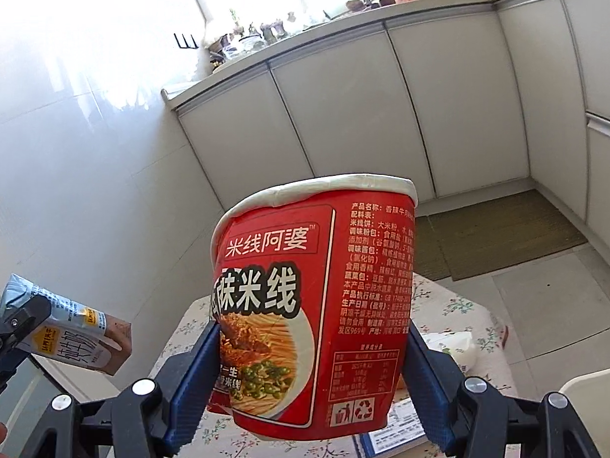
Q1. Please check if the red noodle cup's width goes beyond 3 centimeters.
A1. Yes.

